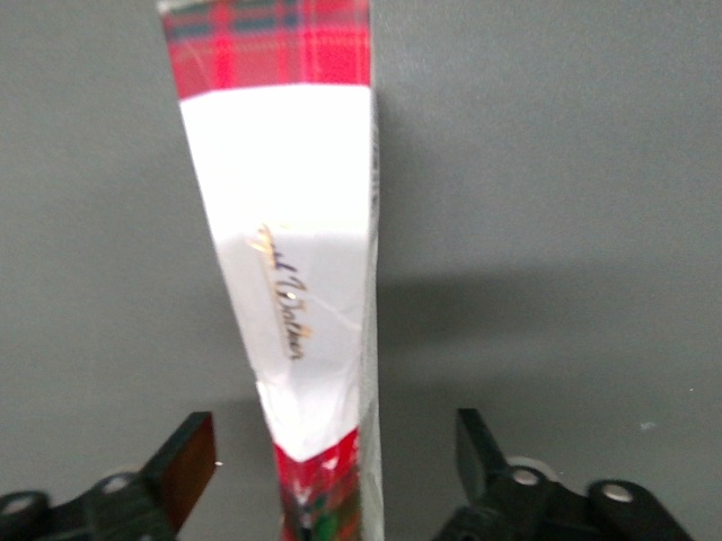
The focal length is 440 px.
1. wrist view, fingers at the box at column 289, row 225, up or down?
Up, in its own frame.
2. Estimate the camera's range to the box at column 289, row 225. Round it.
About 9 centimeters from the camera.
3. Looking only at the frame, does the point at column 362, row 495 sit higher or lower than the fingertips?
In the frame, the point at column 362, row 495 appears lower than the fingertips.
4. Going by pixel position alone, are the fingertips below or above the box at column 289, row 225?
In the picture, the fingertips are below the box at column 289, row 225.
